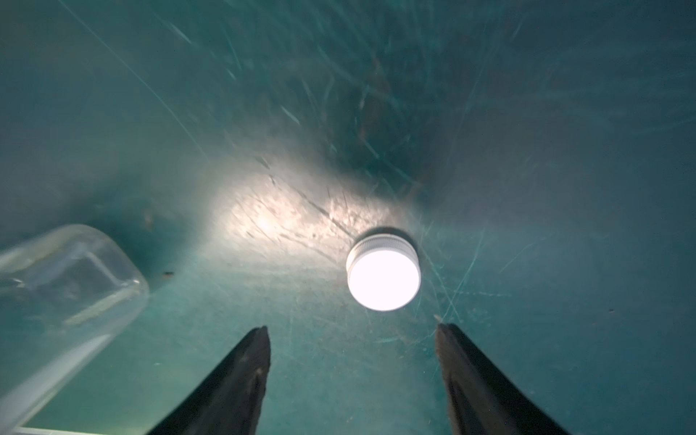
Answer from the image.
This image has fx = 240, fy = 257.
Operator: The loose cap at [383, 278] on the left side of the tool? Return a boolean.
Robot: False
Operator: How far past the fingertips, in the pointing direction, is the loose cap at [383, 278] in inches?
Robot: Approximately 1.5in.
